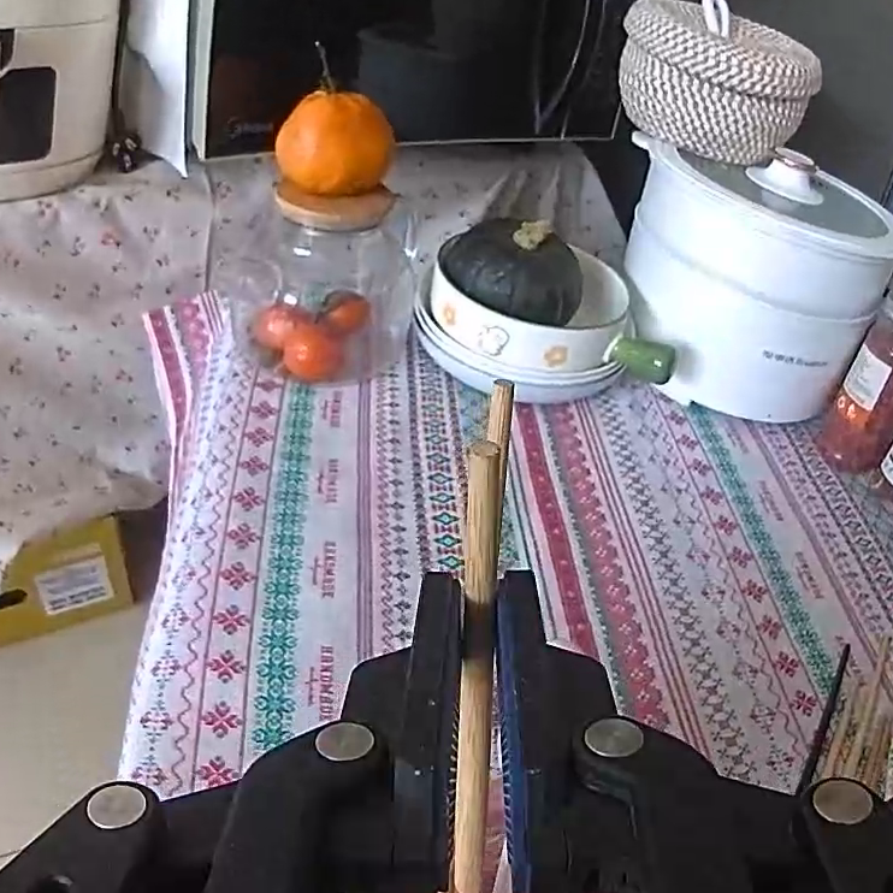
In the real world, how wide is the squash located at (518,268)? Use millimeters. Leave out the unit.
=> 104
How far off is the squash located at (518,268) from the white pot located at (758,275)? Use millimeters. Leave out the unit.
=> 175
